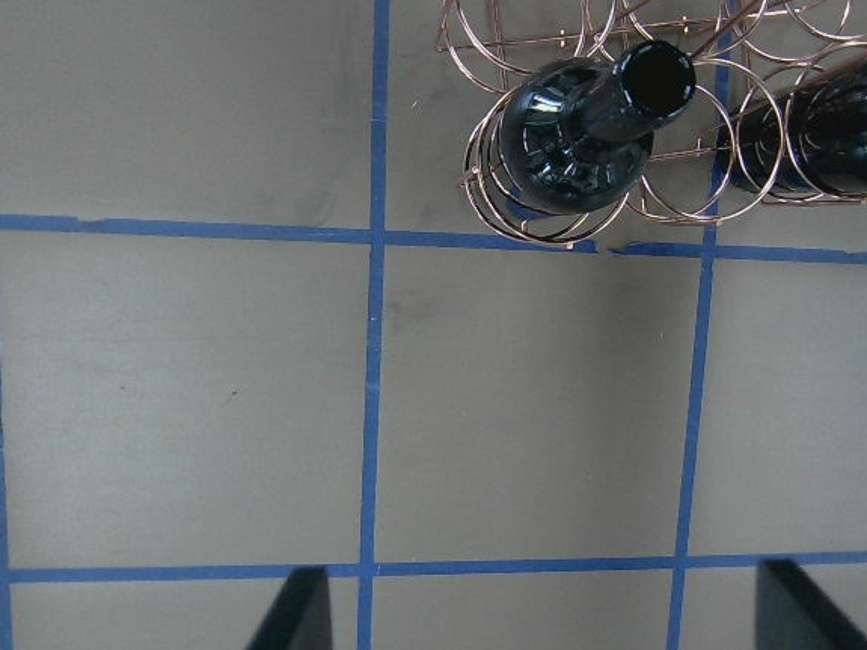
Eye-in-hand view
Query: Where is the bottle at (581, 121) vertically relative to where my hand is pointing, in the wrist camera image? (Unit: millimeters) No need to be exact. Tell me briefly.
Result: Estimate: 128 millimetres up.
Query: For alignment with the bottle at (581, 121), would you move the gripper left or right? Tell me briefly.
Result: Right.
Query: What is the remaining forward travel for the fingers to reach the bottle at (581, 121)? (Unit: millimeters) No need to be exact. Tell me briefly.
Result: Roughly 136 millimetres ahead of the tips.
